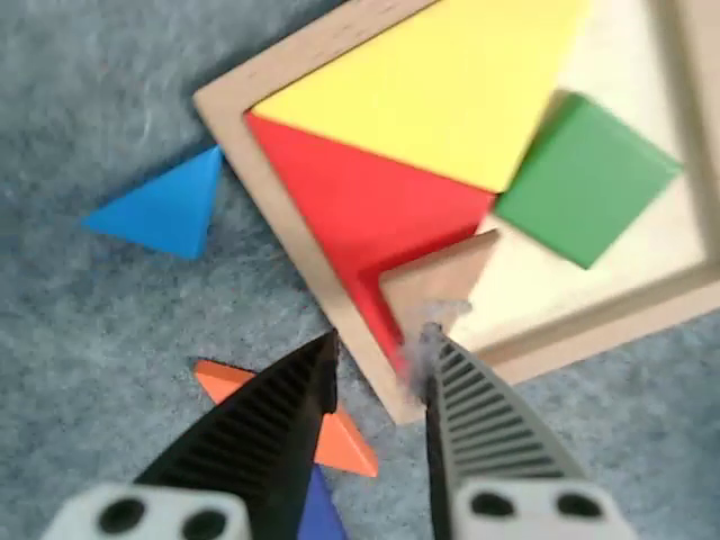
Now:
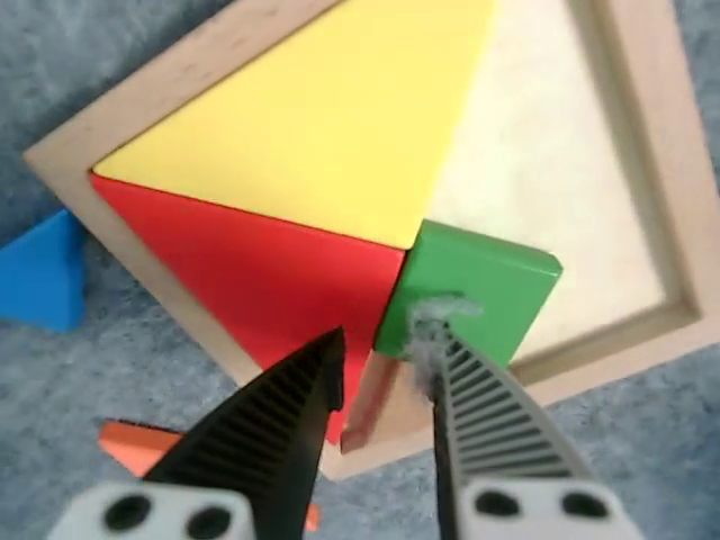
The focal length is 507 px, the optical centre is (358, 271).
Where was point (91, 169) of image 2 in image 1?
[247, 110]
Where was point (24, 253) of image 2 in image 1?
[175, 183]
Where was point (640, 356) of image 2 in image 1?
[680, 311]
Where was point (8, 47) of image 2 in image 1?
[191, 9]
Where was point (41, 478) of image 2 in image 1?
[121, 419]
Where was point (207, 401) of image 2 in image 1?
[295, 341]
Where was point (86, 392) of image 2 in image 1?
[186, 328]
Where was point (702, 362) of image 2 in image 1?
out of view
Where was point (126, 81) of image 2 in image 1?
[293, 38]
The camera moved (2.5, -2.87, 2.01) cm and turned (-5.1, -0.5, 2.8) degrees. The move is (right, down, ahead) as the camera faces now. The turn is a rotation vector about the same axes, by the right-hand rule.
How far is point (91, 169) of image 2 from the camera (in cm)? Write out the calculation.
In image 1: (247, 110)
Lens distortion: small
Without the rotation = (247, 110) rotated by (5.1, 0.5, -2.8) degrees = (239, 65)
Disparity in x = 239 - 91 = 148 px
Pixels from centre = 239 - 358 = -119 px
Depth = (focal length · move right - pixels from centre · move ahead) / disparity = (507 · 2.5 - (-119) · 2.01) / 148 = (1267.5 - (-239.19)) / 148 = 1506.69 / 148 = 10.2 cm
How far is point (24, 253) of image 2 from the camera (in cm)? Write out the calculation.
In image 1: (175, 183)
Lens distortion: small
Without the rotation = (175, 183) rotated by (5.1, 0.5, -2.8) degrees = (171, 145)
Disparity in x = 171 - 24 = 147 px
Pixels from centre = 171 - 358 = -187 px
Depth = (focal length · move right - pixels from centre · move ahead) / disparity = (507 · 2.5 - (-187) · 2.01) / 147 = (1267.5 - (-375.87)) / 147 = 1643.37 / 147 = 11.2 cm
